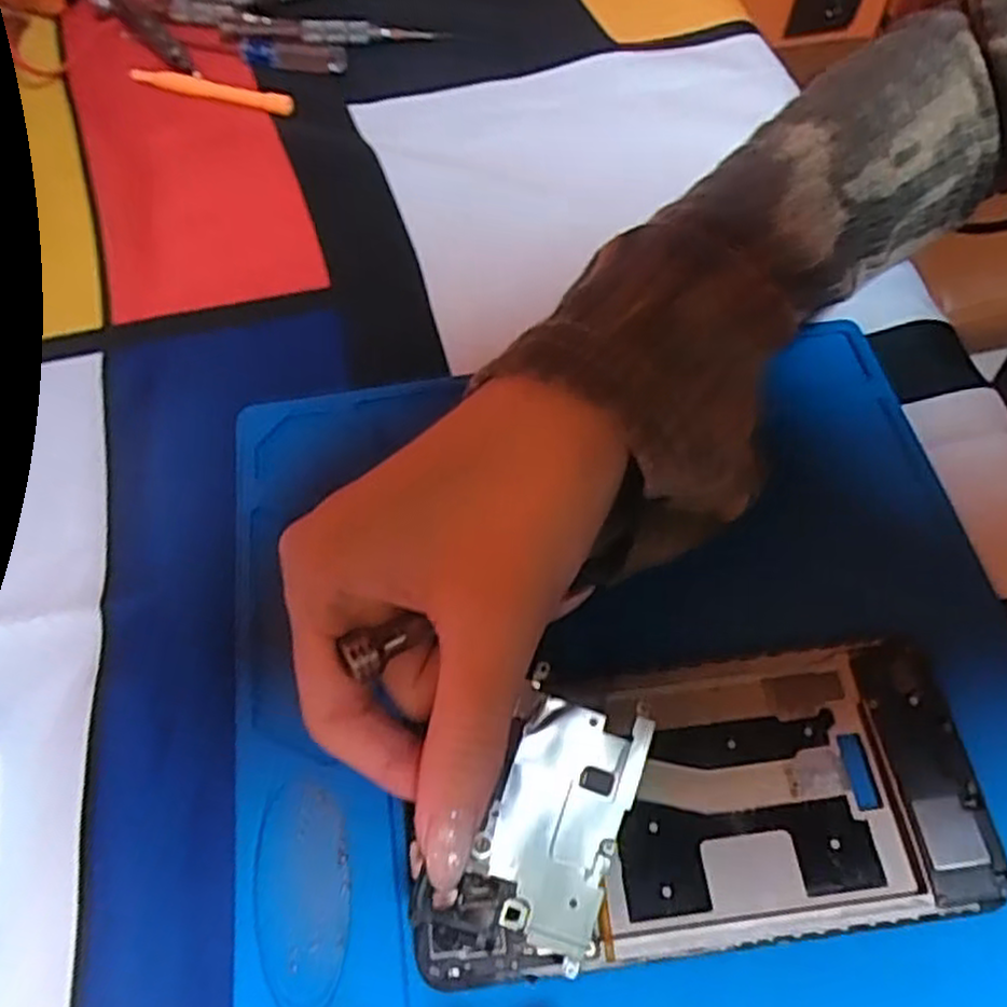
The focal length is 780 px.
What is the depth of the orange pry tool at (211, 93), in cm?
36.5
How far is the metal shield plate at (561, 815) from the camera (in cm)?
18.7
